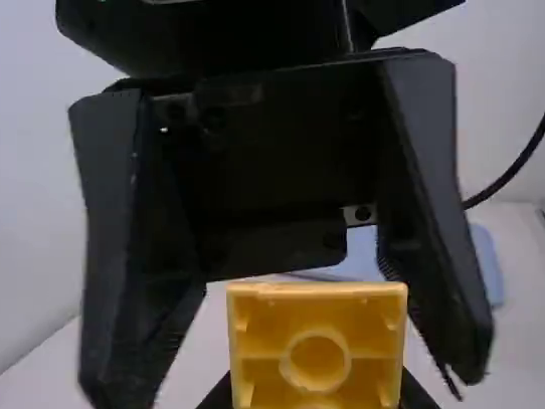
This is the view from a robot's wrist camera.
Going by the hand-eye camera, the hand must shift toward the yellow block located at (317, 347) up.
